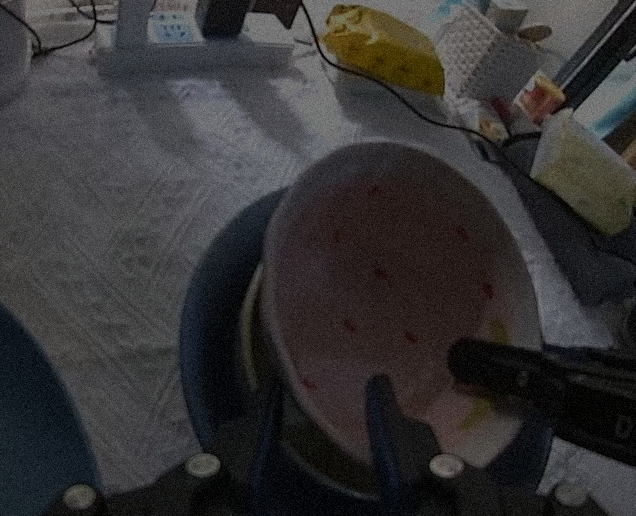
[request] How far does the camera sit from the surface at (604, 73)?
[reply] About 78.7 centimetres.
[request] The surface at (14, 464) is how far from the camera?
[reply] About 12.8 centimetres.
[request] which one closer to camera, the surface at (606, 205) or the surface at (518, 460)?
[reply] The surface at (518, 460).
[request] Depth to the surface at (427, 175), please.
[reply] About 16.3 centimetres.
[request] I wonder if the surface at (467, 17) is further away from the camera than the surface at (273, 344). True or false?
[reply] True.
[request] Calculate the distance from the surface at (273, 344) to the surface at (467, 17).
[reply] About 47.4 centimetres.
